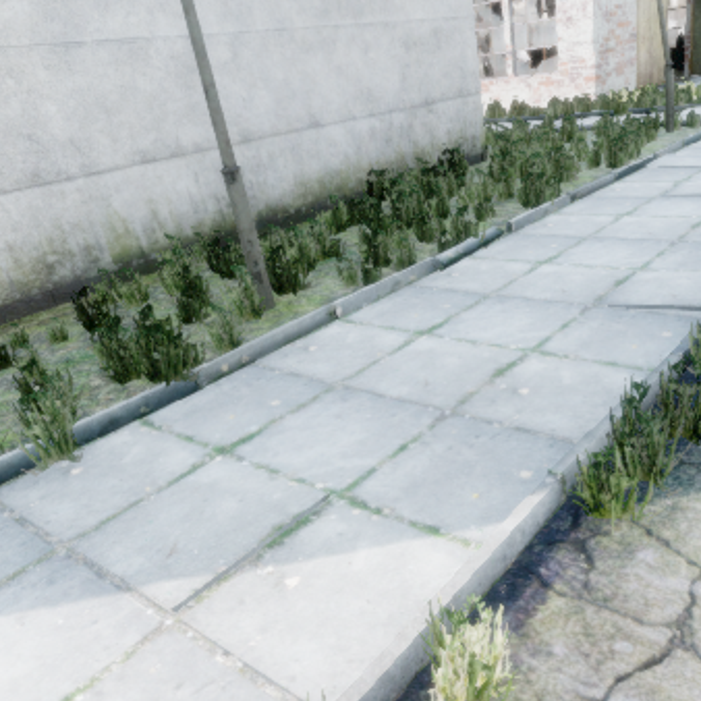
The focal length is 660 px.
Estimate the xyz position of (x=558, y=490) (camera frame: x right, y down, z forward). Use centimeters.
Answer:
(98, 66, 296)

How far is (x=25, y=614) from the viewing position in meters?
3.12

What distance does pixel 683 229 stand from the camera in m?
6.92

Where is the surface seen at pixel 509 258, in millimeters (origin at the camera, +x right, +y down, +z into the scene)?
(1726, -971, 7013)

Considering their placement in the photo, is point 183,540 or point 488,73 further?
point 488,73

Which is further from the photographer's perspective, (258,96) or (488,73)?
(488,73)

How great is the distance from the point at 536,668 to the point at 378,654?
0.60m

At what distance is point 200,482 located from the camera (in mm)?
3887

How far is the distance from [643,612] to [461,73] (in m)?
12.3

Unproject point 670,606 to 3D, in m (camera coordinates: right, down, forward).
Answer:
(1.22, 0.98, 2.31)

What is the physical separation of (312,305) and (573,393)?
322cm

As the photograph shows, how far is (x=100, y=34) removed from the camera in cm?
828

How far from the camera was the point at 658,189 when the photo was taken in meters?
8.87

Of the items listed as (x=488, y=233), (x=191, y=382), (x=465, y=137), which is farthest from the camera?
(x=465, y=137)

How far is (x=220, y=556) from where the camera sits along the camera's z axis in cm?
316

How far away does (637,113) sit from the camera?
58.1 ft

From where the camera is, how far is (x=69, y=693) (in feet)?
8.57

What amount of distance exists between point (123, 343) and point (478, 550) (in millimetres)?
3804

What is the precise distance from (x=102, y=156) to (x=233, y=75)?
2203mm

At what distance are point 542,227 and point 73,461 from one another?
5.86m

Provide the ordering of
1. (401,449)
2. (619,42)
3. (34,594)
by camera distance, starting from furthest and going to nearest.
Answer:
1. (619,42)
2. (401,449)
3. (34,594)

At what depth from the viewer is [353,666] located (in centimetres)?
241

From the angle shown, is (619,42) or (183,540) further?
(619,42)
